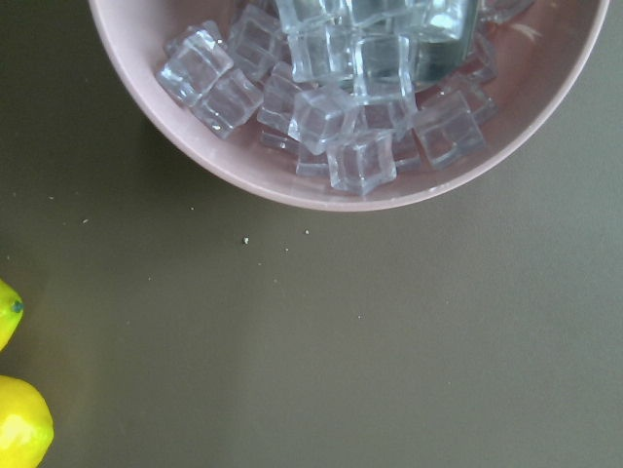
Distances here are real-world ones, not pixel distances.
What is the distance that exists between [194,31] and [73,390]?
231mm

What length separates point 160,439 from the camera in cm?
28.9

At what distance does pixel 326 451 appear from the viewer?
0.288 meters

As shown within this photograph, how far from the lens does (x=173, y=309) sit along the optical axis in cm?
28.1

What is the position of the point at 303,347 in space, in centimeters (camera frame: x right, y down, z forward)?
(-0.6, 7.2, 28.2)

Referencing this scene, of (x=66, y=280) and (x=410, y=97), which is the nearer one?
(x=410, y=97)

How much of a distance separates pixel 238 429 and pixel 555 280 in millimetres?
219

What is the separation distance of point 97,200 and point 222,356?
0.123m

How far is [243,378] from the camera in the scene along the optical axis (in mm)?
285

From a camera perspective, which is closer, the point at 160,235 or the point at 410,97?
the point at 410,97

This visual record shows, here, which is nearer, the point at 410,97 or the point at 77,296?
the point at 410,97

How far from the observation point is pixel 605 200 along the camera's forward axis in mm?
272

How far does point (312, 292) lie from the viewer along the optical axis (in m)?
0.279

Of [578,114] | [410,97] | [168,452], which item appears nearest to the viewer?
[410,97]

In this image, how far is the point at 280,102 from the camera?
207 millimetres

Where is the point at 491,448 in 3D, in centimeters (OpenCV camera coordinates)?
(11.4, 13.8, 28.7)

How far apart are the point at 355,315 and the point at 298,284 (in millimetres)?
41

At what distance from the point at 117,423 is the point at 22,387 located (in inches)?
2.42

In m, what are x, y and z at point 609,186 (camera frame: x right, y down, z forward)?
(0.179, -0.028, 0.271)

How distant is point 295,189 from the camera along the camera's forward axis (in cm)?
19.4

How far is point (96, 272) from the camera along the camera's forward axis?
0.916ft

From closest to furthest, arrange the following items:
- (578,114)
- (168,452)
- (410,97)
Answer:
1. (410,97)
2. (578,114)
3. (168,452)

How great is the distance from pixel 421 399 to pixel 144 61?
245 mm
